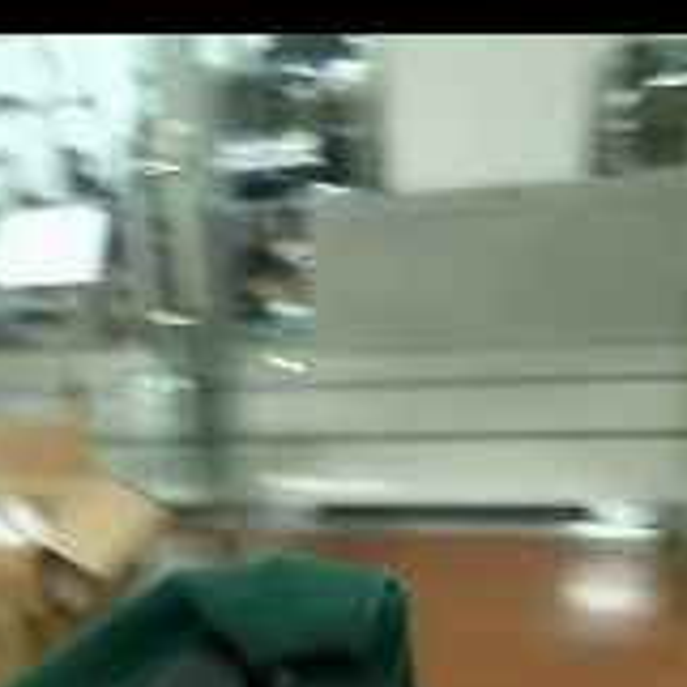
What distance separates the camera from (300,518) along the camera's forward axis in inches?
52.66

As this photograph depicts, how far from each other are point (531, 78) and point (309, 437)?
1.662 ft

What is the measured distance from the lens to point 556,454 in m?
1.269

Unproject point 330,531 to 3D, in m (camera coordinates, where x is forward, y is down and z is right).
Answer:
(1.332, 0.258, -0.017)

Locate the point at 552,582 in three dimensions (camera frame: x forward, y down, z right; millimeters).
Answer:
(1187, 289, 253)

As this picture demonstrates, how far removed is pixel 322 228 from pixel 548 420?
0.371 meters

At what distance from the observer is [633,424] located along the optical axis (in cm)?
123.0

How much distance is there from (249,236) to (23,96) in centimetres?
31.2

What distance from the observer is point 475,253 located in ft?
3.868

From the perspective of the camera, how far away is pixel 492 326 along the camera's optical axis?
1211 millimetres

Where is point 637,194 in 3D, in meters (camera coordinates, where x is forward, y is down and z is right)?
(1.120, -0.159, 0.316)

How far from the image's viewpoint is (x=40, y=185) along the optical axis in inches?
47.52

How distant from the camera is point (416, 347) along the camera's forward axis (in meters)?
1.240

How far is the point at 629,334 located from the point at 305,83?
473 millimetres

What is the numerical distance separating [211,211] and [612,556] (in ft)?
2.149

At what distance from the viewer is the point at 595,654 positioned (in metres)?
1.039

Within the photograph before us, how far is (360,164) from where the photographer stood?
1.155m

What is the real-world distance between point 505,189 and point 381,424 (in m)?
0.339
